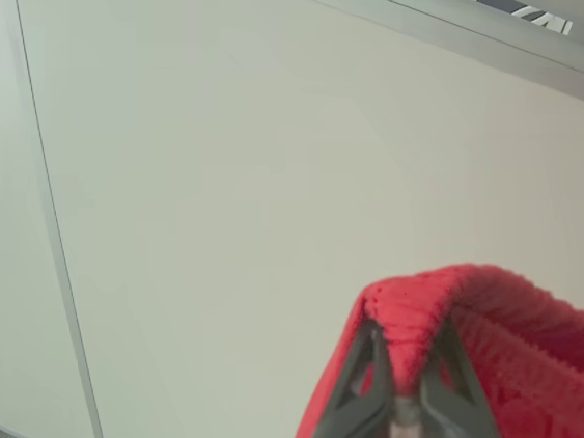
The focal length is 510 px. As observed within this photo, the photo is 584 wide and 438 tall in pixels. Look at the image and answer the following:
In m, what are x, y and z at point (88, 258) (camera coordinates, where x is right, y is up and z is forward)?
(-0.240, -0.051, 0.677)

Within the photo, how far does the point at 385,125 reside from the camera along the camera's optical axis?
1.388ft

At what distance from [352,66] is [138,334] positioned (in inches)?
18.82

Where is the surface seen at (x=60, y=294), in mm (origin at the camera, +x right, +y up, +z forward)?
(-296, -101, 734)

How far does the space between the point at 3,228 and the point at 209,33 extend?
0.409 metres

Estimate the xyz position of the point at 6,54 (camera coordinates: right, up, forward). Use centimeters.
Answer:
(-25.4, 14.7, 54.5)

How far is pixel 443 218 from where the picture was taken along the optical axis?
0.439m

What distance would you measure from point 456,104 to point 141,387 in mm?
618

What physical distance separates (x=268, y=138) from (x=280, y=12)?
0.336ft

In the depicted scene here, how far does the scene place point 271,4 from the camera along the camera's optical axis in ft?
1.389

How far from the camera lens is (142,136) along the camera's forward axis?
0.536m

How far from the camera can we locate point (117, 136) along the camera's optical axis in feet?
1.802

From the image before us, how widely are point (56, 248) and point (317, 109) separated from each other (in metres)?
0.409

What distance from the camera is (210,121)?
0.494 meters

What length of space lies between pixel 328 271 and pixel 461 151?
186 mm

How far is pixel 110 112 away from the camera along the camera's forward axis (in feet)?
1.760

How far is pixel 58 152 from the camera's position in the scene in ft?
1.964

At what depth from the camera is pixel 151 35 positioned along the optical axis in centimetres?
47.3
